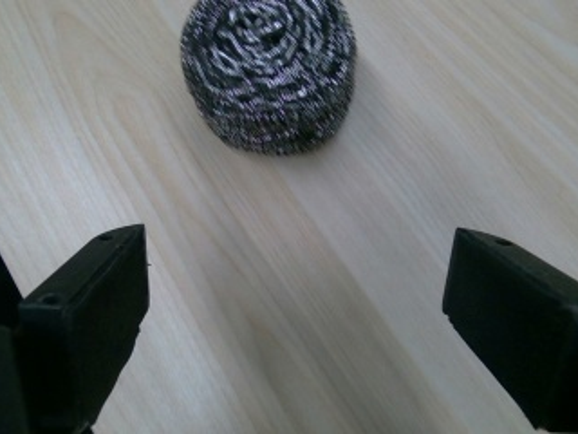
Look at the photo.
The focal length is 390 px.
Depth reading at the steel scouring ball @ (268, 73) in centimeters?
The camera is separated from the steel scouring ball @ (268, 73) by 11.9 centimetres.
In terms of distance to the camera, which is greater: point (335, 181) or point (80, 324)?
Between point (335, 181) and point (80, 324), the more distant from the lens is point (335, 181).
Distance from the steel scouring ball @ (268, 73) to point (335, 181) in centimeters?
From point (335, 181) to the steel scouring ball @ (268, 73) it is 5.2 centimetres.
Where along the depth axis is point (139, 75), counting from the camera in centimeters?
Relative to the camera, point (139, 75) sits at a depth of 15.9 centimetres.
